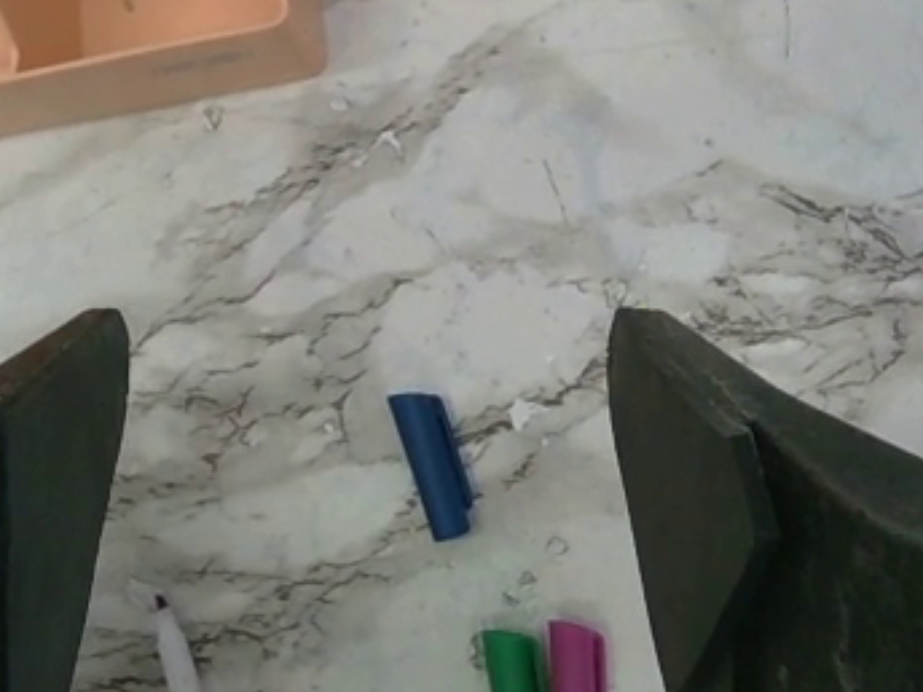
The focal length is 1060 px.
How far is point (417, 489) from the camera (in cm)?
29.6
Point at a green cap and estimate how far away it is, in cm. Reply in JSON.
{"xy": [513, 653], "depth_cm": 27.6}
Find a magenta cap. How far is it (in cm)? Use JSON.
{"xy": [575, 645], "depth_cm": 27.5}
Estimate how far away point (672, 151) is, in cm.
30.7
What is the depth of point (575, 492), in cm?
29.1
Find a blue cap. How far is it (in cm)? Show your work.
Pixel: (419, 411)
Endpoints: (413, 391), (460, 534)
Apparent span = sqrt((460 - 413)^2 + (534 - 391)^2) = 151 px
Real span: about 4.0 cm
Distance = focal length * real span / apparent span = 1060 * 4.0 / 151 = 28.1 cm
